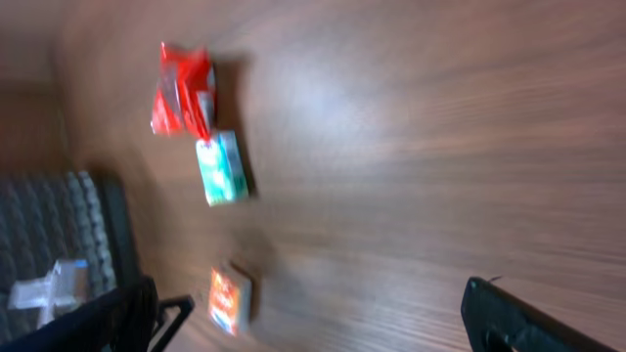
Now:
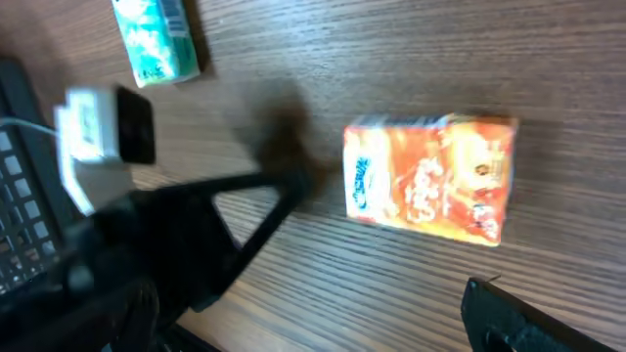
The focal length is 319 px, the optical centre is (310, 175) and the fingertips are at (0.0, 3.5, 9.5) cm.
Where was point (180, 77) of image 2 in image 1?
[236, 200]
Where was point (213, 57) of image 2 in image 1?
[258, 186]
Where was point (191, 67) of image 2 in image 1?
[243, 194]
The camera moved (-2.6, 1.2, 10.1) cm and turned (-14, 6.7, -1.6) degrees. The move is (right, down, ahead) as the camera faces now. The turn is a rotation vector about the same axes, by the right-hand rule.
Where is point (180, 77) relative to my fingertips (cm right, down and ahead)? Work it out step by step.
Match in image 1: (236, 200)
Lens distortion: small
Without the rotation = (236, 200) rotated by (14, -6.7, 1.6) degrees = (194, 118)
Parallax in y = 118 - 77 = 41 px
Pixels from centre = 118 - 175 = -57 px
Depth = (focal length * move down - pixels from centre * move ahead) / parallax = (319 * 1.2 - (-57) * 10.1) / 41 = (382.8 - (-575.7)) / 41 = 958.5 / 41 = 23.4 cm
Right of the camera = (x - centre x) * depth / focal length = (180 - 310) * 23.4 / 319 = -9.5 cm
Down from the camera = (y - centre y) * depth / focal length = (77 - 175) * 23.4 / 319 = -7.2 cm
Offset = (right, down, depth) - fingertips = (-9.5, -7.2, 23.4) - (0.0, 3.5, 9.5) = (-9.5, -10.7, 13.9) cm
Between the fingers? no
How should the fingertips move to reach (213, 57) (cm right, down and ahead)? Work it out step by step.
Match in image 1: (258, 186)
Lens distortion: small
Without the rotation = (258, 186) rotated by (14, -6.7, 1.6) degrees = (218, 104)
Parallax in y = 104 - 57 = 47 px
Pixels from centre = 104 - 175 = -71 px
Depth = (focal length * move down - pixels from centre * move ahead) / parallax = (319 * 1.2 - (-71) * 10.1) / 47 = (382.8 - (-717.1)) / 47 = 1099.9 / 47 = 23.4 cm
Right of the camera = (x - centre x) * depth / focal length = (213 - 310) * 23.4 / 319 = -7.1 cm
Down from the camera = (y - centre y) * depth / focal length = (57 - 175) * 23.4 / 319 = -8.7 cm
Offset = (right, down, depth) - fingertips = (-7.1, -8.7, 23.4) - (0.0, 3.5, 9.5) = (-7.1, -12.2, 13.9) cm
Between the fingers? no
